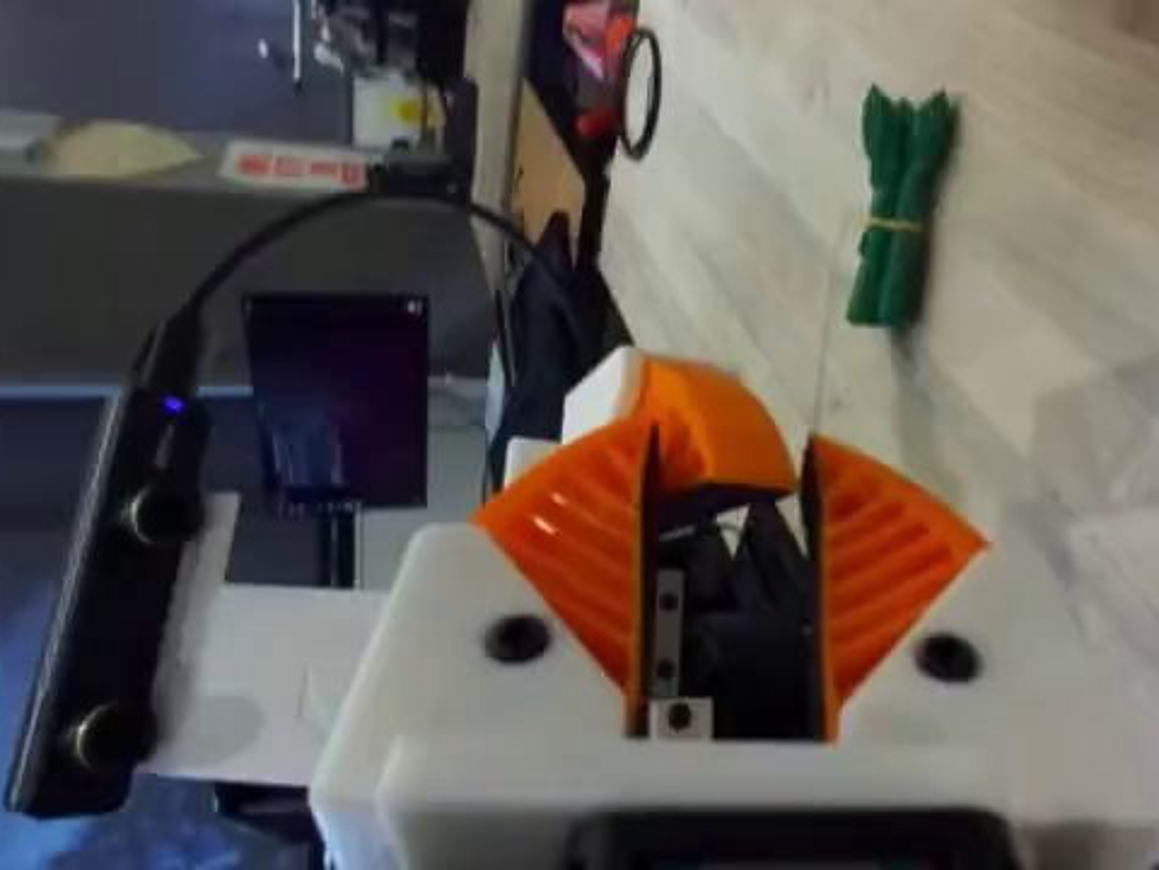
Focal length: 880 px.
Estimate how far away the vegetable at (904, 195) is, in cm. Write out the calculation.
Actual size ≈ 9.4 cm
Opposite edges: (893, 330), (912, 101)
Size in pixels = √((912 - 893)² + (330 - 101)²) = 230 px
Distance from the camera = focal length × actual size / size in pixels = 880 × 9.4 / 230 = 36.0 cm
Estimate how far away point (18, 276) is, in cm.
253.9
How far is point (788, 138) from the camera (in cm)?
49.8
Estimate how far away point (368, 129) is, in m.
4.49
